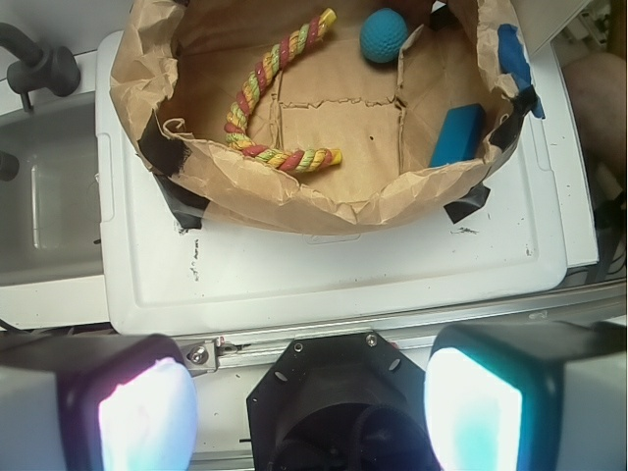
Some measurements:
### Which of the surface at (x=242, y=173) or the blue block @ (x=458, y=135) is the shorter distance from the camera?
The closer one is the surface at (x=242, y=173).

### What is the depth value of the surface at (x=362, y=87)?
About 293 millimetres from the camera.

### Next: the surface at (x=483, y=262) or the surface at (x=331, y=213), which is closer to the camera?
The surface at (x=331, y=213) is closer to the camera.

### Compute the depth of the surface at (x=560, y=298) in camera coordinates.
282 millimetres or so.

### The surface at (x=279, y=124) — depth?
Depth: 285 millimetres.

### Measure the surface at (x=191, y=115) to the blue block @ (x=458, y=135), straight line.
The distance is about 231 millimetres.

